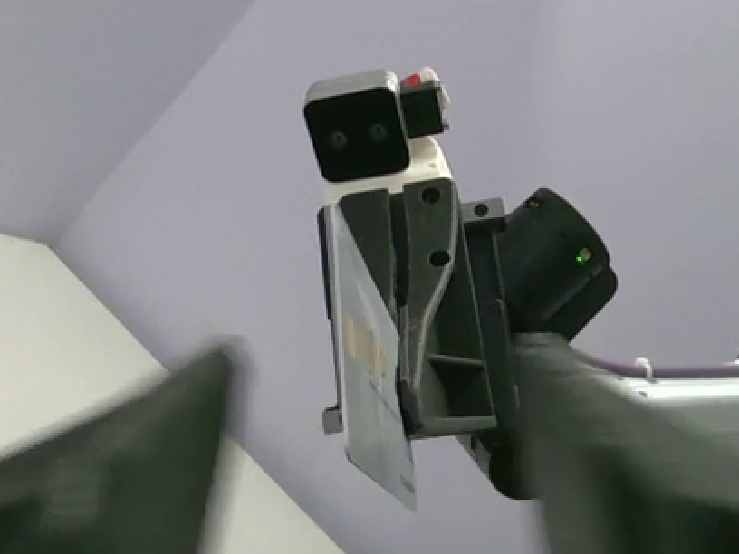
<question>In the actual world, the point at 658,341 is how far from the point at 20,382, in cm? Say it as you would aloud.</question>
<answer>sixty-six centimetres</answer>
<question>In the actual world, the point at 634,292 is how far from the point at 616,120, in cm? Say it as you would aloud.</question>
<answer>twenty centimetres</answer>
<question>In the actual world, the point at 122,547 is how far from the point at 285,397, in cm? Say it as you would aloud.</question>
<answer>eighty-one centimetres</answer>
<question>How far does the point at 616,120 lie from the point of view of this shot, in cm? Say it as you would aloud.</question>
<answer>eighty-two centimetres</answer>
<question>Which is the far one, the point at 20,382 or the point at 658,341?</question>
<answer>the point at 658,341</answer>
<question>Of the point at 285,397 and the point at 122,547, which has the smaller depth?</question>
<answer>the point at 122,547</answer>
<question>Out of the point at 634,292 and the point at 209,486, which one is the farther away?</question>
<answer>the point at 634,292</answer>
